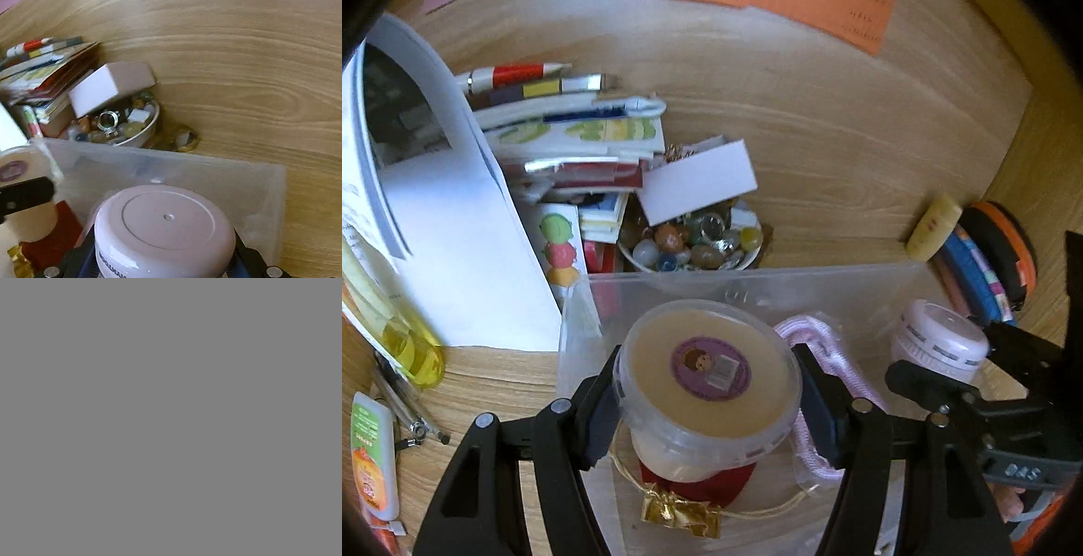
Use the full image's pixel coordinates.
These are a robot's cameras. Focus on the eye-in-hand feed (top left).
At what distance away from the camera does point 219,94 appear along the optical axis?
9.63 inches

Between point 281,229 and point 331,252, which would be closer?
point 281,229

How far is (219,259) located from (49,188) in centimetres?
12.0

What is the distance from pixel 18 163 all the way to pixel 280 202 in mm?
188

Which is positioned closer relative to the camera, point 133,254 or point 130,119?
point 133,254

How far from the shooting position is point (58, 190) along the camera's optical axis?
24.8 centimetres

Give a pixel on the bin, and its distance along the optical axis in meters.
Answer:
(267, 187), 0.139 meters

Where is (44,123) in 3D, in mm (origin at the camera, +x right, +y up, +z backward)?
(-142, 22, -220)

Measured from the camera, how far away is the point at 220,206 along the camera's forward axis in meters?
0.175

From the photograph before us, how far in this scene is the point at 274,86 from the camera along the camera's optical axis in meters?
0.213

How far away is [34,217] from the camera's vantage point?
138 mm

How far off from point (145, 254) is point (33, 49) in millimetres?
305

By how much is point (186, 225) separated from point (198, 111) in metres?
0.198

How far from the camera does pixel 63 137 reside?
0.245 m

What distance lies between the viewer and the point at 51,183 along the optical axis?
0.135m

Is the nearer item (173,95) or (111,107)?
(111,107)

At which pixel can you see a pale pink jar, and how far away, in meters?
(165,243), 0.074 meters

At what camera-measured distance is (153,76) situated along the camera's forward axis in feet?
0.856

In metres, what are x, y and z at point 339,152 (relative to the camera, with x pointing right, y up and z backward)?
(0.212, -0.007, -0.218)
